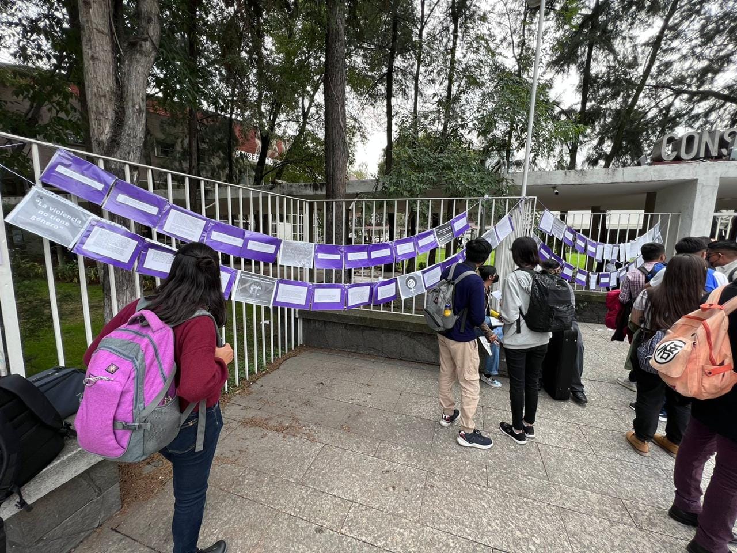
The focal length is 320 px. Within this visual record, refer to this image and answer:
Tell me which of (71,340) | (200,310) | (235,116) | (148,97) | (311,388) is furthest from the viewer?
(235,116)

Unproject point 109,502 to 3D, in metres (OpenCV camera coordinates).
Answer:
(-1.66, 1.45, 2.05)

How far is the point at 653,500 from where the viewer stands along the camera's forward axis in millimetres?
2254

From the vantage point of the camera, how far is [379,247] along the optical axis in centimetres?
416

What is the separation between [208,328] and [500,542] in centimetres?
209

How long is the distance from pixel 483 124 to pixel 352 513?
6.89 metres

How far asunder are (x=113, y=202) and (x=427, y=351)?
3748 mm

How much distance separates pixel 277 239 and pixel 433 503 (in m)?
2.79

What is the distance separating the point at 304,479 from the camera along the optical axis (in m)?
2.38

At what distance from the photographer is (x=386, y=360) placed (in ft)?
15.0

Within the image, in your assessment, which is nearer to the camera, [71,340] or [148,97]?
[71,340]

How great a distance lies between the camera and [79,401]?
1869mm

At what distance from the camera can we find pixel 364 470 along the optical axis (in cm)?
247

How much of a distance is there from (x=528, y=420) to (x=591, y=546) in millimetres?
1075

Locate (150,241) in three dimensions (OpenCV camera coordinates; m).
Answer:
(-1.71, -0.27, 2.52)

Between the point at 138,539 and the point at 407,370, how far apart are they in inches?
120

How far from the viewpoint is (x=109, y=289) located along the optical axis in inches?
102

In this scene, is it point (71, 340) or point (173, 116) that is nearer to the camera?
point (71, 340)

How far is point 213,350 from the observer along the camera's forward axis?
149 centimetres

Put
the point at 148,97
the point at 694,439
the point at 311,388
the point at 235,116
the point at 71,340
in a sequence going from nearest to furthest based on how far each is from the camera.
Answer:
the point at 694,439 → the point at 311,388 → the point at 71,340 → the point at 148,97 → the point at 235,116

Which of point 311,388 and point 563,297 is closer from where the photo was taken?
point 563,297

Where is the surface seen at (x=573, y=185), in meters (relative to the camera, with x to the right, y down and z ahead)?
(4.99, -2.22, 7.80)

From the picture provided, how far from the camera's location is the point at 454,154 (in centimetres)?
649
